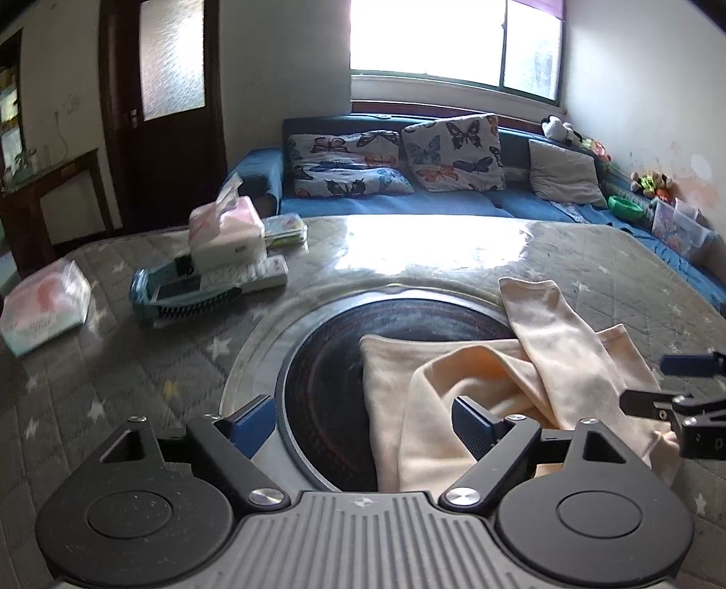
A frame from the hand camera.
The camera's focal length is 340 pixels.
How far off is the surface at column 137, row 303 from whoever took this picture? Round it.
That's 28 cm.

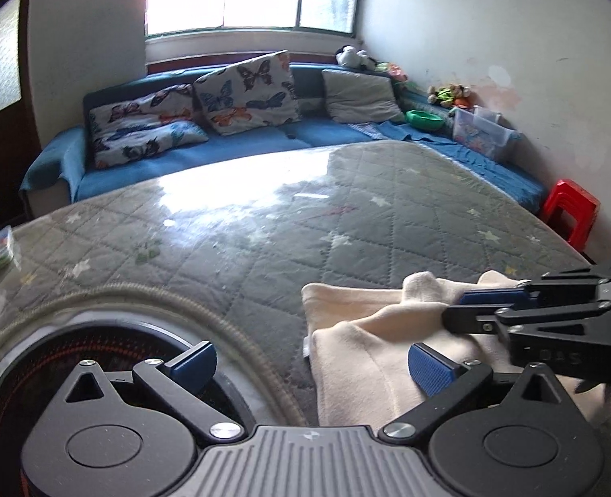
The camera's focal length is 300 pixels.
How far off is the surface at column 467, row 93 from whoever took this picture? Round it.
That's 176 cm.

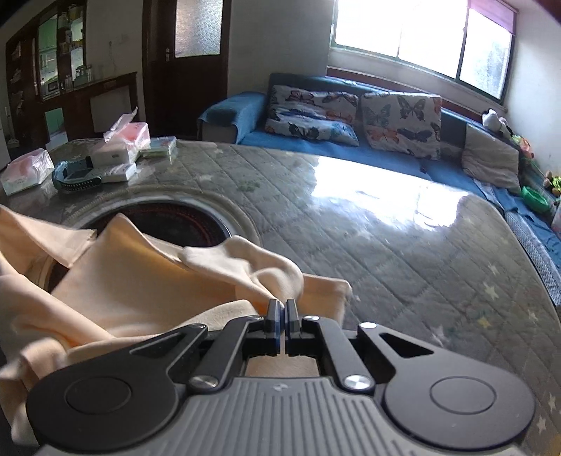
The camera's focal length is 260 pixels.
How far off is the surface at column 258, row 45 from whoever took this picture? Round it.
That's 158 cm.

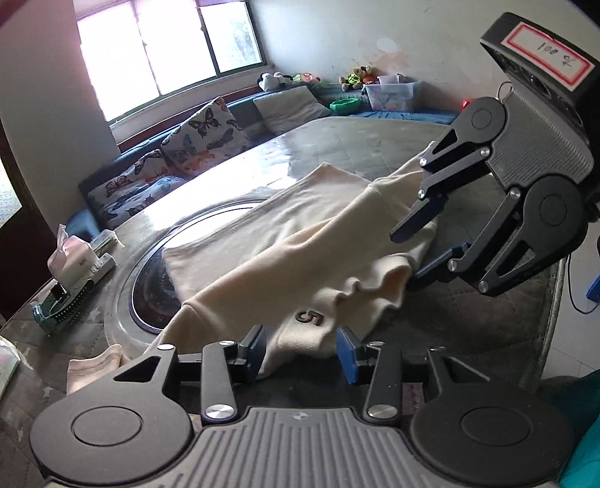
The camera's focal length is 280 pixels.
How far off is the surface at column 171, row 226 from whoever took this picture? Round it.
That's 44 cm.

